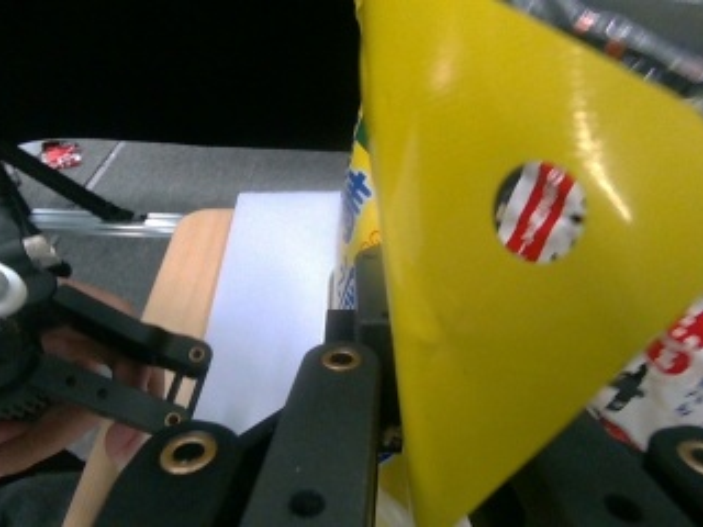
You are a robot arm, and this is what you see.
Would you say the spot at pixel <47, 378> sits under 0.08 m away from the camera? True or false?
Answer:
False.
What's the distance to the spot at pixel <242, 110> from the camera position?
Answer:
1.380 m.
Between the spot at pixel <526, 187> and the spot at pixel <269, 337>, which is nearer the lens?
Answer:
The spot at pixel <526, 187>.
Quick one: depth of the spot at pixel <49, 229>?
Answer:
1.330 m.
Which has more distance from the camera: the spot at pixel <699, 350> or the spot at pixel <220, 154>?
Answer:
The spot at pixel <220, 154>.
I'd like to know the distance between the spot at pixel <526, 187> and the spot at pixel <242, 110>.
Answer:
1.343 m.
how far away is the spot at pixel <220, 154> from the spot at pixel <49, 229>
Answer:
0.554 m.
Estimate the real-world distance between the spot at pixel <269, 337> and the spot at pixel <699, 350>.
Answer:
0.226 m.
